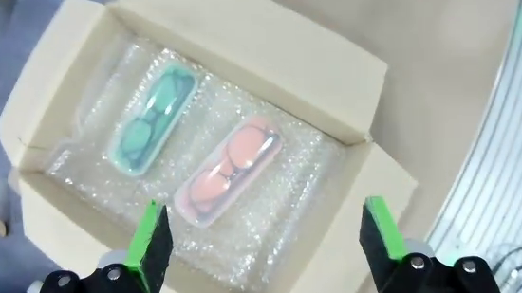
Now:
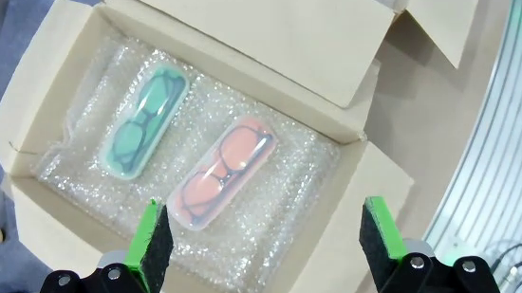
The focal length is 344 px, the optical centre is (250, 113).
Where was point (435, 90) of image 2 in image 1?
[439, 94]
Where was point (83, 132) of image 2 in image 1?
[91, 128]
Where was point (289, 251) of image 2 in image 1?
[293, 250]
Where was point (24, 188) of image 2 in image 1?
[31, 182]
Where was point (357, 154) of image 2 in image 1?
[362, 155]
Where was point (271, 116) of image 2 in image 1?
[279, 116]
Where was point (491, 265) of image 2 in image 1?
[492, 267]
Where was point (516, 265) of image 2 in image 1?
[517, 269]
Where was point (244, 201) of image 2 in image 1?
[249, 199]
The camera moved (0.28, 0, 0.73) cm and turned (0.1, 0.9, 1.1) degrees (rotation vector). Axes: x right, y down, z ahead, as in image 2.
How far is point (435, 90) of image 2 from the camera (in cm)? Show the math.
Match in image 1: (439, 94)
Lens distortion: too large to triangulate
Estimated depth: about 45.0 cm
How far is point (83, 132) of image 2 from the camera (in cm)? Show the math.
Match in image 1: (91, 128)
Lens distortion: too large to triangulate
Estimated depth: about 45.5 cm
